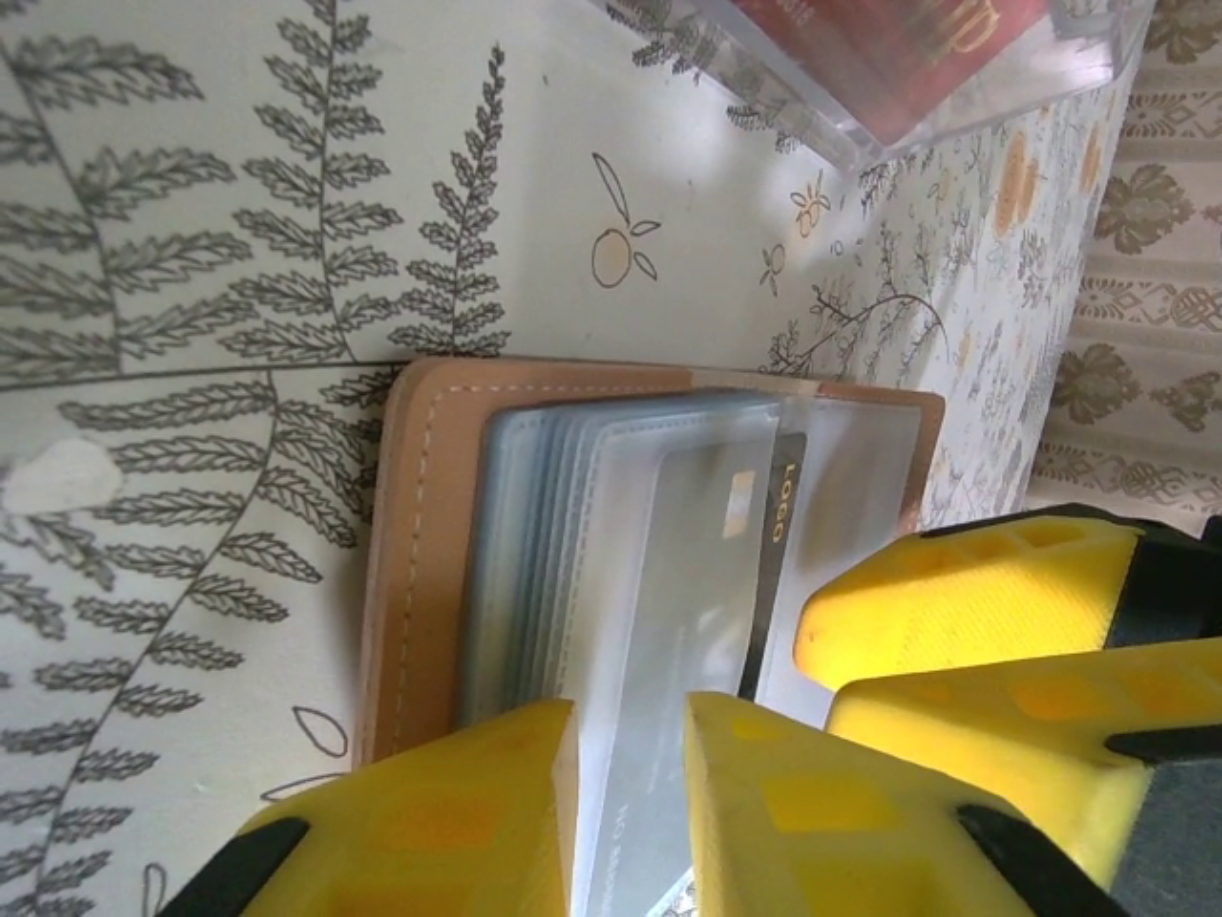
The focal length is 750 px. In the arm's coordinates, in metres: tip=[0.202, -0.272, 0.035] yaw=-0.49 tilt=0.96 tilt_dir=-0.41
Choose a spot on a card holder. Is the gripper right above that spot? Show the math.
Card holder: at (430, 554)
Spot straight below the gripper: (577, 706)
Gap right in the picture: about -0.016 m
Gap up in the picture: about 0.028 m
Picture right, in the arm's axes = (cos(yaw), sin(yaw)) = (cos(-0.49), sin(-0.49)) = (0.882, -0.471)
Picture up, in the arm's axes = (-sin(yaw), cos(yaw)) = (0.471, 0.882)
Move = gap right * picture right + gap up * picture up = -0.016 * (0.882, -0.471) + 0.028 * (0.471, 0.882) = (-0.001, 0.032) m
Target = tip + move = (0.202, -0.272) + (-0.001, 0.032) = (0.201, -0.240) m
Distance to move = sqrt((-0.001)^2 + 0.032^2) = 0.032 m
Lined up (within 0.02 m)? 0.032 >= 0.02, so no
